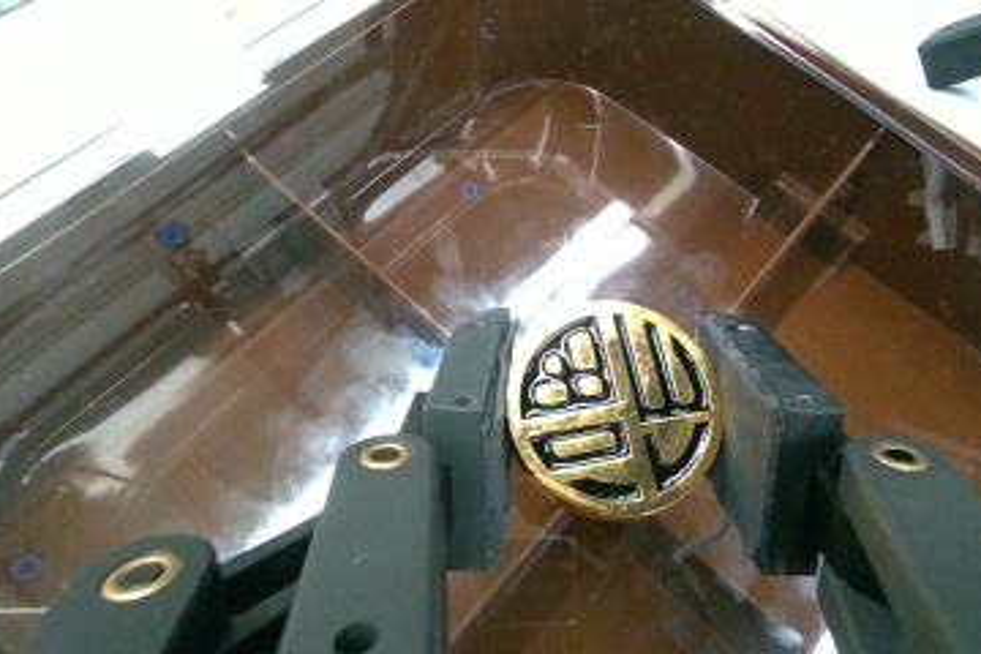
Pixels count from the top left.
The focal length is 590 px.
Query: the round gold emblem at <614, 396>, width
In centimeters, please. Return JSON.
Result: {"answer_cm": 3.2}
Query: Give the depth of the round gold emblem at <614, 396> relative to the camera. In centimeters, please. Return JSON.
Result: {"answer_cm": 9.1}
